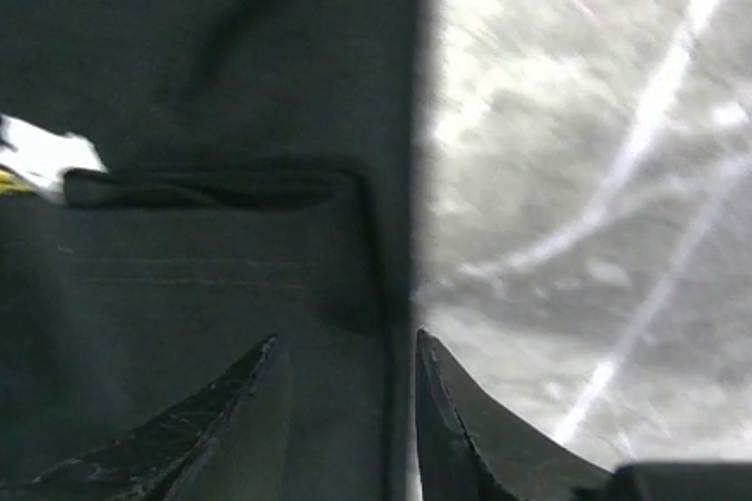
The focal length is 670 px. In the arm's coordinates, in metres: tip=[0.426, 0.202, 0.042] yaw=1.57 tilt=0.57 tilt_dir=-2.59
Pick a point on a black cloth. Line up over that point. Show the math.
Black cloth: pixel (202, 17)
Where the gripper would land: (378, 312)
Gap right in the picture: about -0.035 m
Gap up in the picture: about 0.068 m
Picture right, in the arm's axes = (cos(yaw), sin(yaw)) = (cos(1.57), sin(1.57)) = (0.001, 1.000)
Picture up, in the arm's axes = (-sin(yaw), cos(yaw)) = (-1.000, 0.001)
Move = gap right * picture right + gap up * picture up = -0.035 * (0.001, 1.000) + 0.068 * (-1.000, 0.001) = (-0.068, -0.035) m
New position = tip + move = (0.426, 0.202) + (-0.068, -0.035) = (0.358, 0.167) m
Length of the move = sqrt((-0.068)^2 + (-0.035)^2) = 0.076 m
Already lined up (within 0.02 m)? 0.076 >= 0.02, so no
